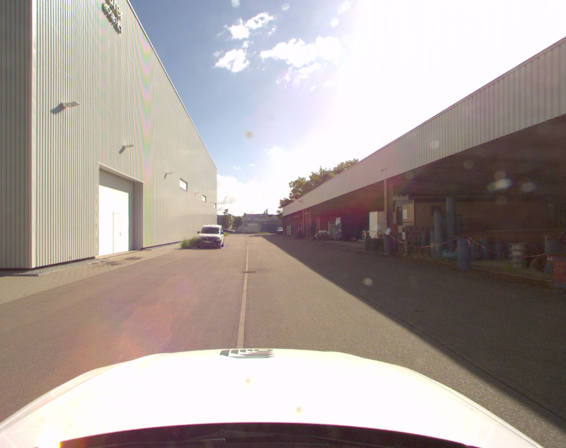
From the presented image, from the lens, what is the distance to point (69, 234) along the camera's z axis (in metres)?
11.6

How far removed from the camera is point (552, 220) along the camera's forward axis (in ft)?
70.9

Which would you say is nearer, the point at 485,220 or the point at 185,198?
the point at 485,220

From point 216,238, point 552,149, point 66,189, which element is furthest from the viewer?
point 216,238

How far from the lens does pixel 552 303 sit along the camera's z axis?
256 inches

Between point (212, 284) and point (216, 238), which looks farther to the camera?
point (216, 238)

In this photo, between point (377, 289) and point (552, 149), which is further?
point (552, 149)

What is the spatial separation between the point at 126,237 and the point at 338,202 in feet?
114

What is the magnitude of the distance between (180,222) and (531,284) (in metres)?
28.3

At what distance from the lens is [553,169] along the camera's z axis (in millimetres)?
19280

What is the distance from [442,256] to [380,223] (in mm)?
9158

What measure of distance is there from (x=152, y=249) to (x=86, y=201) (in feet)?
26.5

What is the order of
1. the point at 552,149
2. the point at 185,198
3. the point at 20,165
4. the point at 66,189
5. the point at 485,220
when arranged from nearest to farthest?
the point at 20,165, the point at 66,189, the point at 552,149, the point at 485,220, the point at 185,198

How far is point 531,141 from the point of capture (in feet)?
54.0

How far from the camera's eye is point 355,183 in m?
23.1

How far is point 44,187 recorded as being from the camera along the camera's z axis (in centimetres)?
1006

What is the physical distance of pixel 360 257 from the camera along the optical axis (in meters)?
15.4

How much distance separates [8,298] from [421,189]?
31.9 m

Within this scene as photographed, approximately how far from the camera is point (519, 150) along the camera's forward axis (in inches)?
689

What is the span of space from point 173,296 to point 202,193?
4158 centimetres

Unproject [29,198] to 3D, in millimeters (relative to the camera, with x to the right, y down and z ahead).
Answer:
(-8081, -795, 9364)

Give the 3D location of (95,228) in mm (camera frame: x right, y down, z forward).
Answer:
(-8471, 208, 13601)

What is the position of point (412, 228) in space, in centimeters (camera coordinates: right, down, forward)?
(625, 22, 1703)
